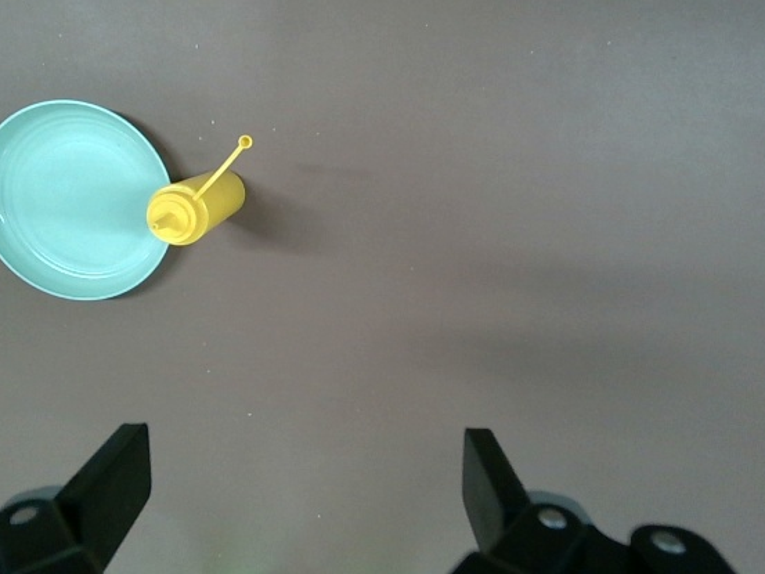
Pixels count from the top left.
lateral gap from the jaws to the yellow squeeze bottle at (187, 208):
left by 10 centimeters
vertical error from the gripper axis to the yellow squeeze bottle at (187, 208), wrist view:
up by 6 centimeters
